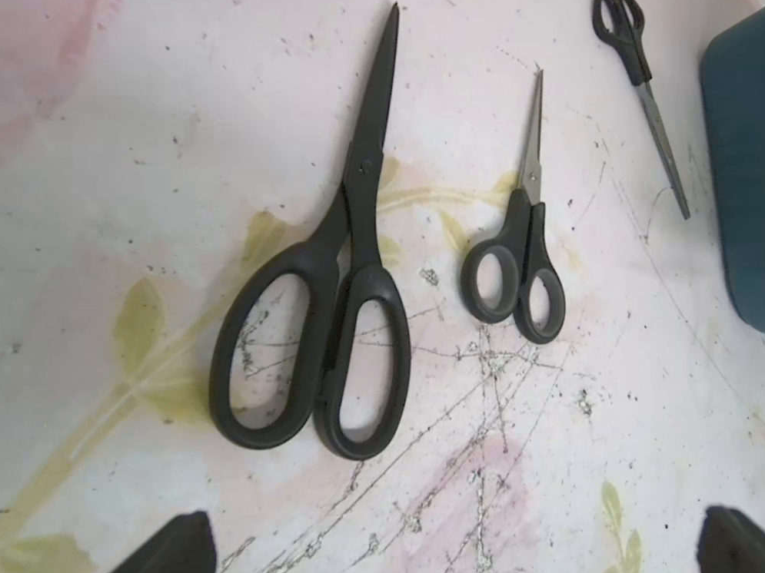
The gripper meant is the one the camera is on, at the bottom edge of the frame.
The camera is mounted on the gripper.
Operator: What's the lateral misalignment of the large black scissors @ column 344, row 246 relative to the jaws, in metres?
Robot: Just about 0.043 metres to the left.
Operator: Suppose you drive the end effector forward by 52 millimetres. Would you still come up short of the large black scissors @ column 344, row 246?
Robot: Yep.
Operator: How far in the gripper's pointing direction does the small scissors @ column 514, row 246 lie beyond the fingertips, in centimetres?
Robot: 15.6 centimetres ahead.
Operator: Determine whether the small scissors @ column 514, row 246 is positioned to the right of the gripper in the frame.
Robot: Yep.
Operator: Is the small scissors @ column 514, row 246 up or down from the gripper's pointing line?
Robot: It's down in the gripper's frame.
